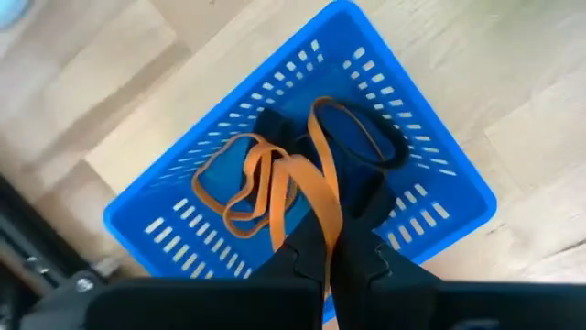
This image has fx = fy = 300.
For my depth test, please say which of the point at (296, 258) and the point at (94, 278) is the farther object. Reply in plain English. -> It would be the point at (94, 278).
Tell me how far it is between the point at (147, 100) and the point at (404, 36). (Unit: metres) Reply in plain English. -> About 0.159 m.
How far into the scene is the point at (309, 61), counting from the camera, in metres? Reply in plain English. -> Close to 0.151 m.
